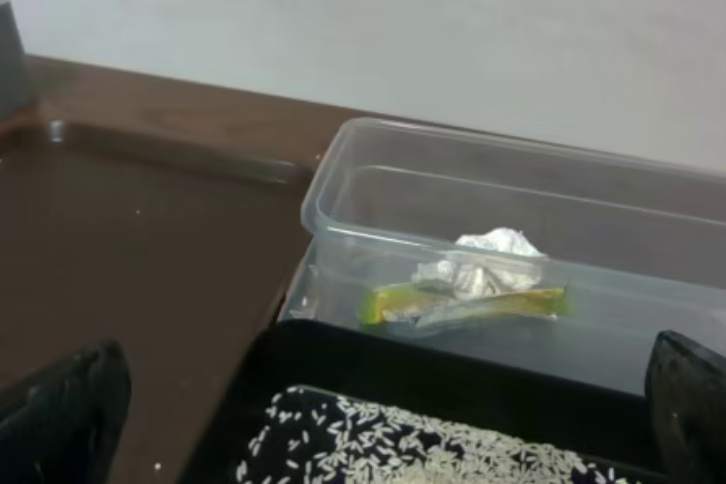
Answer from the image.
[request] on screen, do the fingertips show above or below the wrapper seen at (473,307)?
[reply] Below.
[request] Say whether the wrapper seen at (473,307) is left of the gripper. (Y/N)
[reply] N.
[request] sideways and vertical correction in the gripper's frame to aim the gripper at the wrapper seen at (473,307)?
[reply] 5.3cm to the right and 11.3cm down.
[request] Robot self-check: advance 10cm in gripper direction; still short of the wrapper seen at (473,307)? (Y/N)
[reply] Y.
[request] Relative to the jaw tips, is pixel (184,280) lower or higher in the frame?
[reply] Higher.
